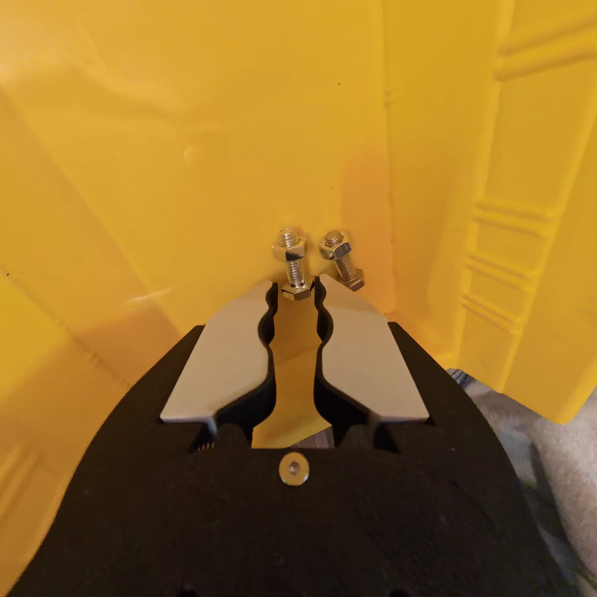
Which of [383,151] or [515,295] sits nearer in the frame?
[515,295]

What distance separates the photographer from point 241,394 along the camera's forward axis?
69 mm

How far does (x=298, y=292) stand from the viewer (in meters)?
0.138

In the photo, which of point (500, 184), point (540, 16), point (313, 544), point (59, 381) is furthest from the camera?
point (59, 381)

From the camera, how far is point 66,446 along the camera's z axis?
0.344 ft

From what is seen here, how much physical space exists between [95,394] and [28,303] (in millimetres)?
51

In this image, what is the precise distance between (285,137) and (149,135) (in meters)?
0.056

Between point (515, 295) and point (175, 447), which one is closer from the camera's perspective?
point (175, 447)

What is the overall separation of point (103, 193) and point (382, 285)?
0.526 ft

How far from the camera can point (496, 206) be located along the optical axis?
9.5 cm

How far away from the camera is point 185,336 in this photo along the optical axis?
88 mm

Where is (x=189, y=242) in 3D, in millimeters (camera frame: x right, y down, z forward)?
(-52, -27, 121)

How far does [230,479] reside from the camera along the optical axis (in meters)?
0.049

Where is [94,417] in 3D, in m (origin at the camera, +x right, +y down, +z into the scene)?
(-0.098, 0.057, 0.121)

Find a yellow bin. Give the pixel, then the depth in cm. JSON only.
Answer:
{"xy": [161, 145], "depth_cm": 10.0}

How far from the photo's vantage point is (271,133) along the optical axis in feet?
0.366

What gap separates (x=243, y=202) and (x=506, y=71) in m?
0.102

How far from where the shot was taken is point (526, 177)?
83 mm
